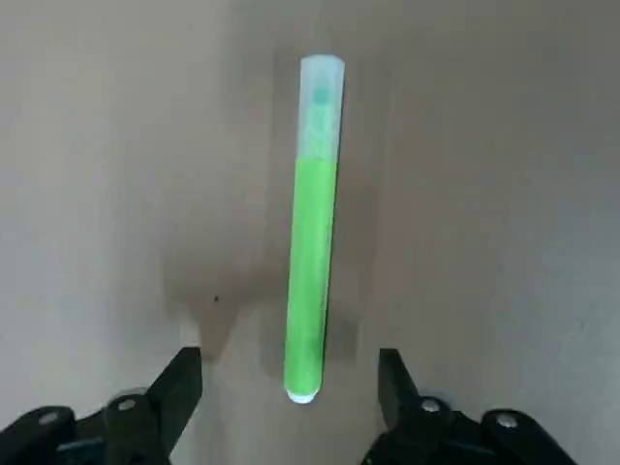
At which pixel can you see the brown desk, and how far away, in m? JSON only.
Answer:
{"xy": [503, 193], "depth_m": 0.145}

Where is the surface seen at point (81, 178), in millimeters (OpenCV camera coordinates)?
(-87, -23, 142)

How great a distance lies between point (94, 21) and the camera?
13.1cm

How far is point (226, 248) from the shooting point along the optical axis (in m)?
0.15

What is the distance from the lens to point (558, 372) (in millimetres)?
160

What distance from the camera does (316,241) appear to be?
14.6cm

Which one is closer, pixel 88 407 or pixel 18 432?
pixel 18 432

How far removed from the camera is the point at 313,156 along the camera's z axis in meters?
0.14

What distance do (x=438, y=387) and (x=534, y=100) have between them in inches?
4.76

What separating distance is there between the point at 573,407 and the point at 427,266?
0.09 m

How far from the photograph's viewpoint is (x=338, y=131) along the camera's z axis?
140 mm

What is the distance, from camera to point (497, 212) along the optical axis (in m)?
0.15

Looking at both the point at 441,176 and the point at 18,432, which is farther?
the point at 441,176

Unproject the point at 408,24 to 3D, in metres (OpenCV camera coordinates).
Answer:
(0.034, -0.076, 0.132)

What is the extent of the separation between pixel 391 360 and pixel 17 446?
105mm

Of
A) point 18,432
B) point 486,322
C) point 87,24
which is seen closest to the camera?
point 18,432

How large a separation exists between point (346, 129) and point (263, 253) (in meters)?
0.06

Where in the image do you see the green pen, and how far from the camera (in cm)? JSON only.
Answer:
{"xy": [311, 227], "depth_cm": 14.5}

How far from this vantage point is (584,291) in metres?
0.15
